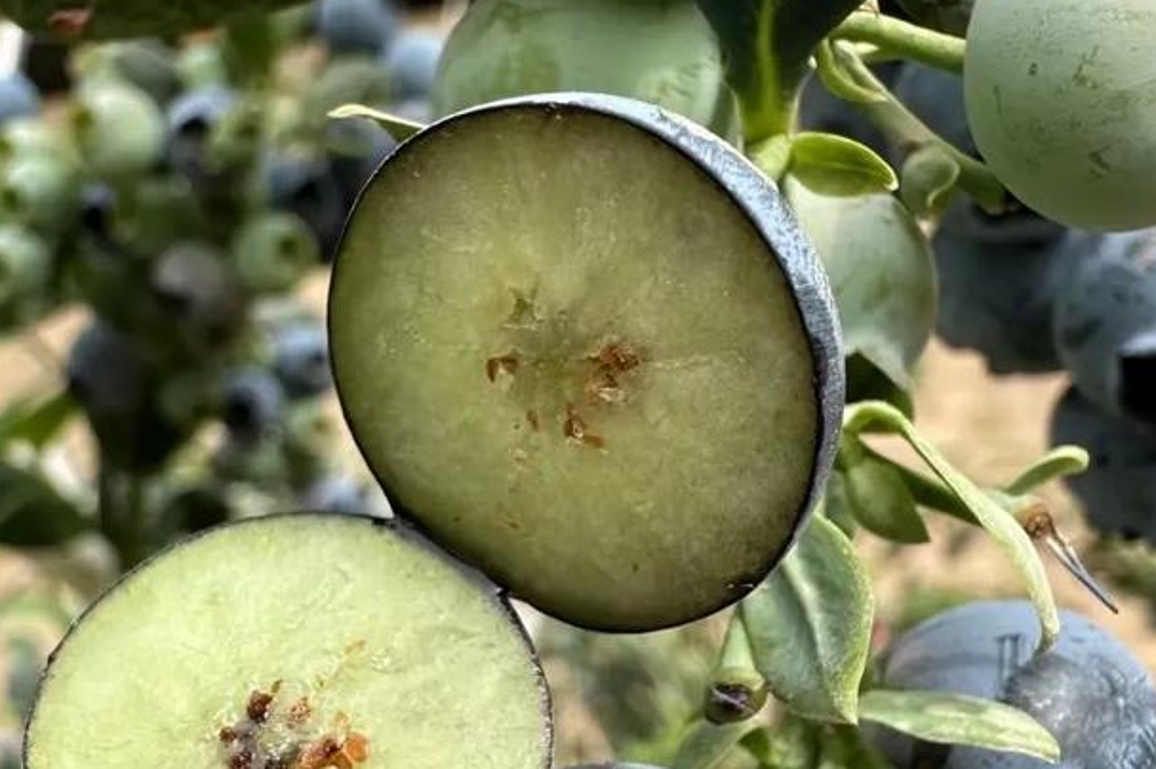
the spot at pixel (x=357, y=551) z-depth:
8.7 cm
more remote of the green stem near (x=901, y=117) and the cut blueberry half near (x=587, y=354):
the green stem
greater camera distance (the spot at pixel (x=936, y=16), the spot at pixel (x=789, y=488)):
the spot at pixel (x=936, y=16)
distance between the green stem near (x=901, y=117) and the spot at pixel (x=357, y=551):
4.0 cm
